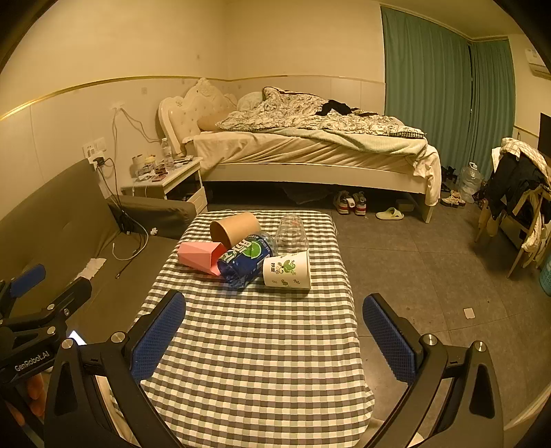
Are the camera and the point at x=98, y=287 less than 40 centimetres apart? Yes or no? -> No.
How far away does the point at x=435, y=180 sit from the point where this was shot? A rough figure will do. Answer in a sentence. -> It's 118 centimetres away.
From the viewpoint of this shot, is the point at x=382, y=77 under 100 centimetres away? Yes or no? -> No.
camera to the point at x=324, y=258 distance pls
A rough figure will do. Tell me briefly. -> Somewhere near 45 centimetres.
How far into the scene is the point at x=145, y=131, counting from the camera? A rough figure will do. Tell me briefly. -> Close to 119 centimetres.
Pick the nearer of the point at x=221, y=109 and the point at x=392, y=322. Tell me briefly. -> Looks like the point at x=392, y=322.
